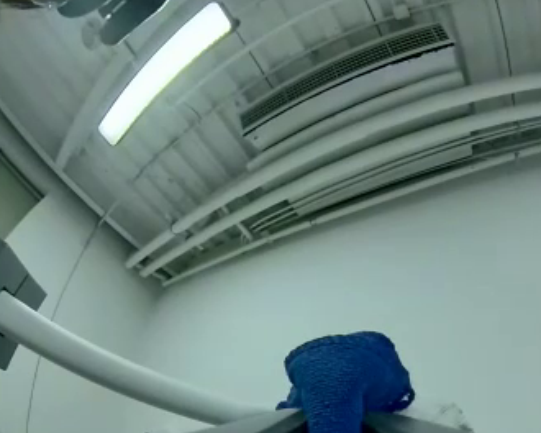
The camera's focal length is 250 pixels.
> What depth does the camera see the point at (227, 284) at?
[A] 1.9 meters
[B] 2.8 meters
[A] 1.9 meters
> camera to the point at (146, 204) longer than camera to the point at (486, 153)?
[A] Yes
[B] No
[A] Yes
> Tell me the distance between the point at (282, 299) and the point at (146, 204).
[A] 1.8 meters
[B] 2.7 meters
[A] 1.8 meters
